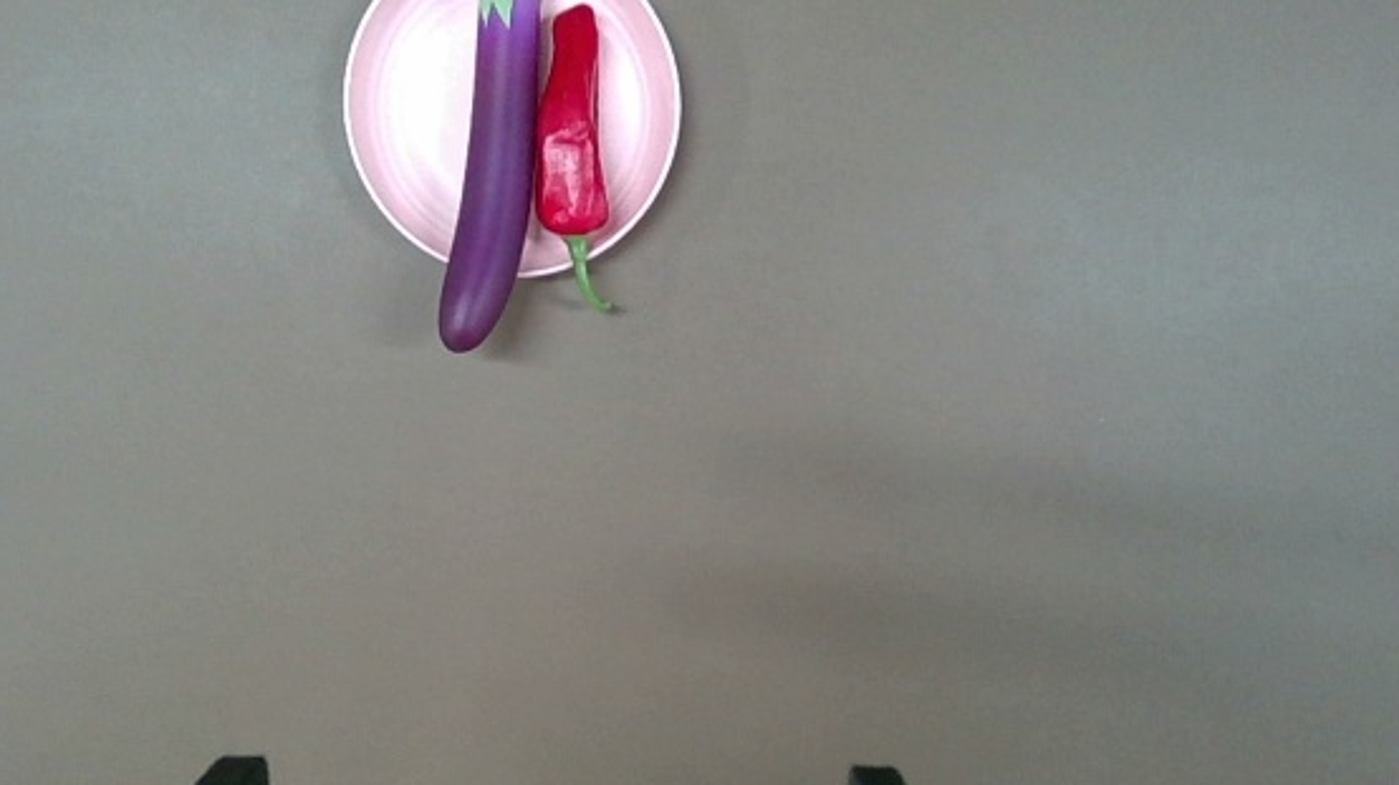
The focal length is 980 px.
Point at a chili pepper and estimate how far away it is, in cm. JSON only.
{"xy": [571, 195], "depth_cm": 55.9}
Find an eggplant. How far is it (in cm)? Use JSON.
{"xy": [498, 177], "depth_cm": 54.6}
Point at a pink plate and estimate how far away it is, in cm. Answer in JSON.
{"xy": [407, 74], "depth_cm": 59.0}
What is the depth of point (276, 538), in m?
0.640
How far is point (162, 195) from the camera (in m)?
0.605
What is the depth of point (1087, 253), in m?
0.620
